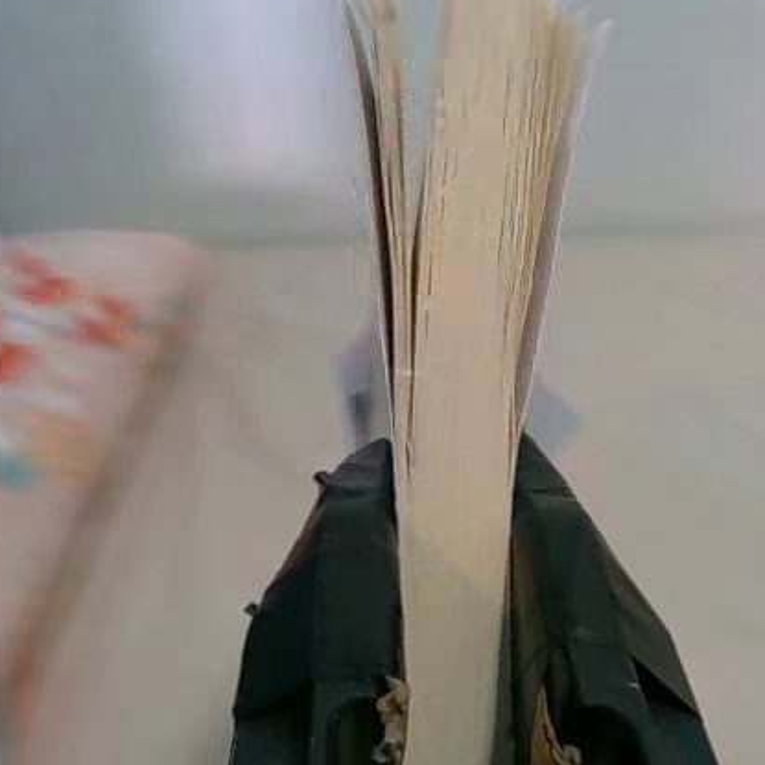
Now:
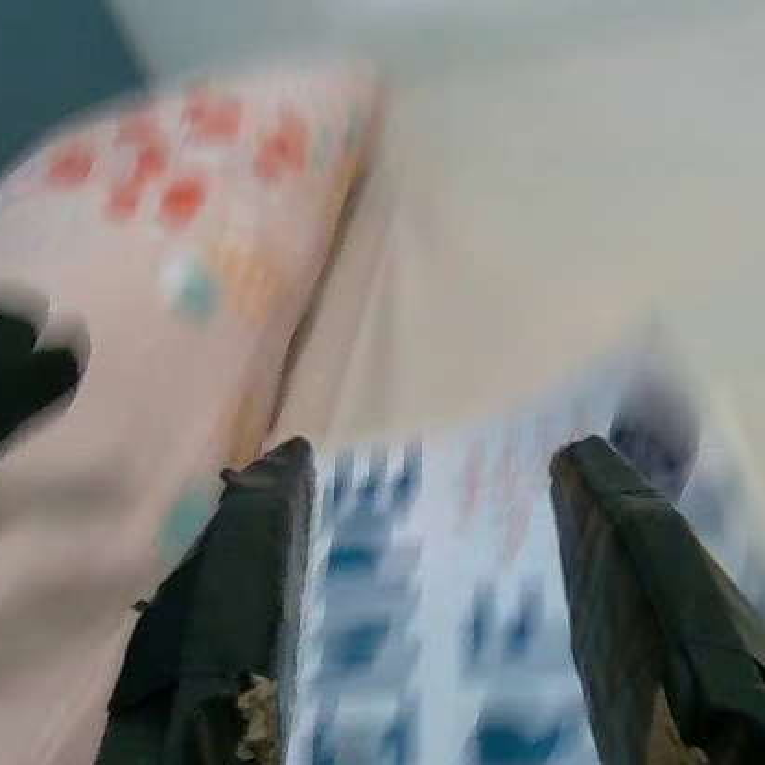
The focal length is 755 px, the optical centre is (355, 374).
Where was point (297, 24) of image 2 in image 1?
[125, 184]
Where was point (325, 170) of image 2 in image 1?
[141, 342]
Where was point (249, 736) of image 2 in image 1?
on the gripper
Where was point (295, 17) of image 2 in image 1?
[124, 177]
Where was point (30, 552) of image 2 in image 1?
out of view
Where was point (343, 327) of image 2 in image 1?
[141, 496]
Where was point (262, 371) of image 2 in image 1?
[60, 542]
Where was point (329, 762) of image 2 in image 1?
out of view
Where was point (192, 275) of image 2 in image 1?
[3, 442]
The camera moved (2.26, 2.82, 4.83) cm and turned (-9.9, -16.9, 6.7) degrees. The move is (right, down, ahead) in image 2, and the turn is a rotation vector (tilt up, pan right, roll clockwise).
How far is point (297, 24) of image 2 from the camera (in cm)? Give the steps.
Same point in image 1: (125, 184)
Lens distortion: small
Without the rotation = (125, 184) rotated by (9.9, 16.9, -6.7) degrees = (320, 67)
Shift in y = 67 − 24 = 43 px
Pixels from centre = 67 − 374 = -307 px
Depth = (focal length × move down − pixels from centre × move ahead) ÷ shift = (755 × 2.82 − (-307) × 4.83) ÷ 43 = (2129.1 − (-1482.81)) ÷ 43 = 3611.91 ÷ 43 = 84.0 cm
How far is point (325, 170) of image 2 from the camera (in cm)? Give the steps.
Same point in image 1: (141, 342)
Lens distortion: small
Without the rotation = (141, 342) rotated by (9.9, 16.9, -6.7) degrees = (357, 224)
Shift in y = 224 − 170 = 54 px
Pixels from centre = 224 − 374 = -150 px
Depth = (focal length × move down − pixels from centre × move ahead) ÷ shift = (755 × 2.82 − (-150) × 4.83) ÷ 54 = (2129.1 − (-724.5)) ÷ 54 = 2853.6 ÷ 54 = 52.8 cm
